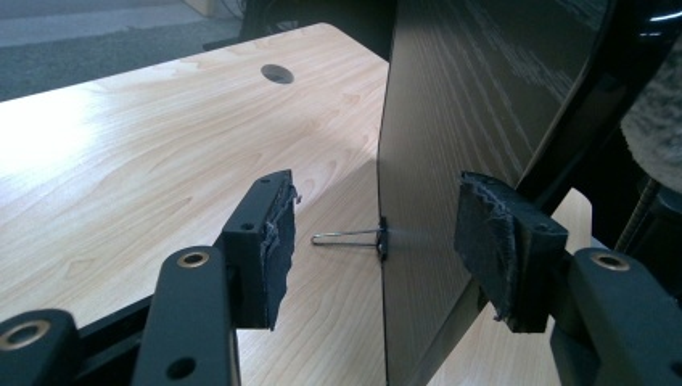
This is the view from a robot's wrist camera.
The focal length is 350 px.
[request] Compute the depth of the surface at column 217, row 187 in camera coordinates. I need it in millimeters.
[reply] about 344 mm
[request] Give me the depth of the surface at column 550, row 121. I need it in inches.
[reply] about 2.8 in
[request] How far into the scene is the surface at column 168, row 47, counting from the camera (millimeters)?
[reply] about 1550 mm
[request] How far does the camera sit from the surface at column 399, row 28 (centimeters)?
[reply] about 33.3 cm
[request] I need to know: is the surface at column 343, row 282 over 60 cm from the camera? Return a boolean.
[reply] false
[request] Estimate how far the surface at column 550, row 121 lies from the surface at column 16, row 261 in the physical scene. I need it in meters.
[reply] about 0.326 m
